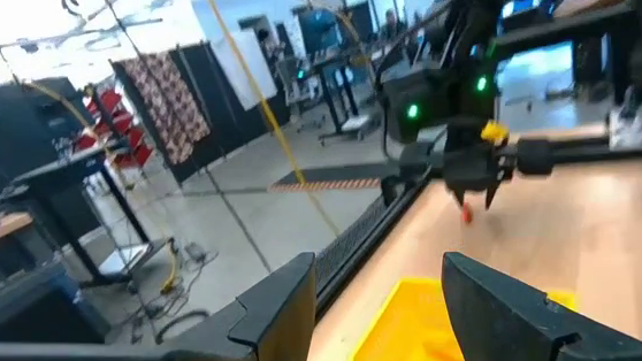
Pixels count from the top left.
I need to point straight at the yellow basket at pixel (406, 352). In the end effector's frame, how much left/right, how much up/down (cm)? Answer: Move 4.5cm right and 18.6cm down.
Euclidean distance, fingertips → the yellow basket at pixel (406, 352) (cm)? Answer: It's 26.5cm.
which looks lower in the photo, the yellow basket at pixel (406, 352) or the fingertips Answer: The yellow basket at pixel (406, 352) is lower in the photo.
